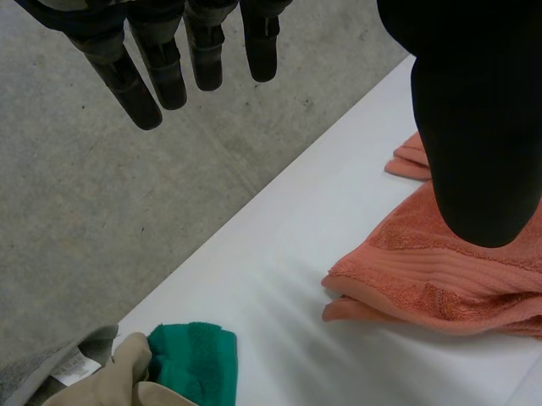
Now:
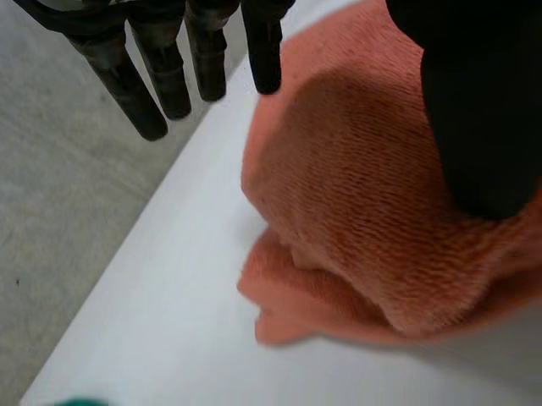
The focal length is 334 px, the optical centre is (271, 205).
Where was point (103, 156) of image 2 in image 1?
[232, 150]
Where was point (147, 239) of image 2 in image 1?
[256, 224]
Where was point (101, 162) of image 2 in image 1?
[229, 154]
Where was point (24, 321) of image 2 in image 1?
[136, 263]
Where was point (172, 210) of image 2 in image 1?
[284, 205]
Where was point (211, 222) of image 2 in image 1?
[331, 219]
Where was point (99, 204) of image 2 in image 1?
[218, 187]
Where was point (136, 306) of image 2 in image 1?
[249, 270]
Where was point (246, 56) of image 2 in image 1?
[363, 99]
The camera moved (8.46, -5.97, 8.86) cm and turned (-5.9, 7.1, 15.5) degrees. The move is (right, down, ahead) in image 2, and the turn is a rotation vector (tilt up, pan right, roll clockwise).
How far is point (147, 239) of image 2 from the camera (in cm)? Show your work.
Match in image 1: (256, 224)
Lens distortion: small
Corrected for the turn = (256, 224) rotated by (5.9, -7.1, -15.5) degrees = (216, 199)
Shift in x = 216 - 147 = 69 px
Pixels from centre = 216 - 271 = -55 px
Depth = (focal length × move right - pixels from centre × move ahead) / shift = (334 × 8.46 - (-55) × 8.86) / 69 = (2825.64 - (-487.3)) / 69 = 3312.94 / 69 = 48.0 cm
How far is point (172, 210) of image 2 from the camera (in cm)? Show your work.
Match in image 1: (284, 205)
Lens distortion: small
Corrected for the turn = (284, 205) rotated by (5.9, -7.1, -15.5) degrees = (238, 173)
Shift in x = 238 - 172 = 66 px
Pixels from centre = 238 - 271 = -33 px
Depth = (focal length × move right - pixels from centre × move ahead) / shift = (334 × 8.46 - (-33) × 8.86) / 66 = (2825.64 - (-292.38)) / 66 = 3118.02 / 66 = 47.2 cm
